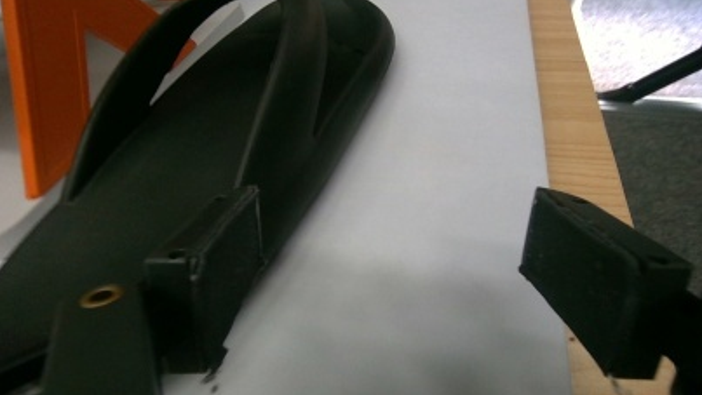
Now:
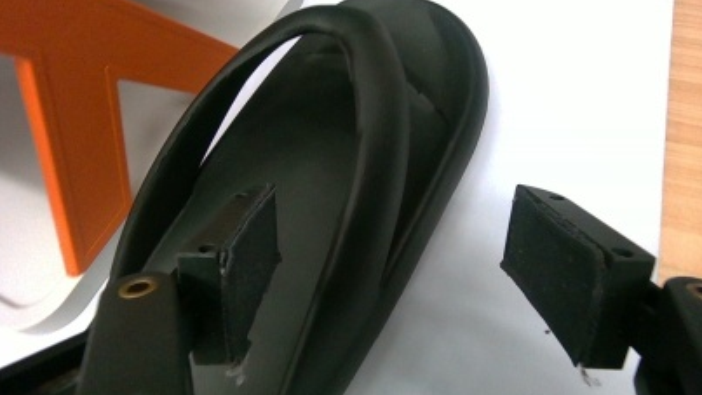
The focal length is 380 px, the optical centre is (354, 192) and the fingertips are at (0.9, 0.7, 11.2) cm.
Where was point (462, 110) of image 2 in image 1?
[372, 46]
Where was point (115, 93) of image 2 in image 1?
[82, 37]
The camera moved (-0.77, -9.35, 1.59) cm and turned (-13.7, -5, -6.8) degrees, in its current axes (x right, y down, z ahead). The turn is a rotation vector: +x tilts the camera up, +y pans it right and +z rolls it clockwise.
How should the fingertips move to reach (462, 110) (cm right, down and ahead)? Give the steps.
Same point in image 1: (372, 46)
Lens distortion: small
With the camera's turn undone = (372, 46) rotated by (13.7, 5, 6.8) degrees = (436, -68)
Parallax in y = -68 - 110 = -178 px
Pixels from centre = -68 - 192 = -260 px
Depth = (focal length * move down - pixels from centre * move ahead) / parallax = (380 * (-9.35) - (-260) * 1.59) / (-178) = (-3553 - (-413.4)) / (-178) = -3139.6 / (-178) = 17.6 cm
Right of the camera = (x - centre x) * depth / focal length = (462 - 354) * 17.6 / 380 = 5.0 cm
Down from the camera = (y - centre y) * depth / focal length = (110 - 192) * 17.6 / 380 = -3.8 cm
Offset = (right, down, depth) - fingertips = (5.0, -3.8, 17.6) - (0.9, 0.7, 11.2) = (4.1, -4.5, 6.4) cm
Between the fingers? no
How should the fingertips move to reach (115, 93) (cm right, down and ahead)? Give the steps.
Same point in image 1: (82, 37)
Lens distortion: small
With the camera's turn undone = (82, 37) rotated by (13.7, 5, 6.8) degrees = (121, -103)
Parallax in y = -103 - 93 = -196 px
Pixels from centre = -103 - 192 = -295 px
Depth = (focal length * move down - pixels from centre * move ahead) / parallax = (380 * (-9.35) - (-295) * 1.59) / (-196) = (-3553 - (-469.05)) / (-196) = -3083.95 / (-196) = 15.7 cm
Right of the camera ~ -10.0 cm
Down from the camera ~ -4.2 cm
Offset = (right, down, depth) - fingertips = (-10.0, -4.2, 15.7) - (0.9, 0.7, 11.2) = (-10.9, -4.9, 4.5) cm
Between the fingers? no
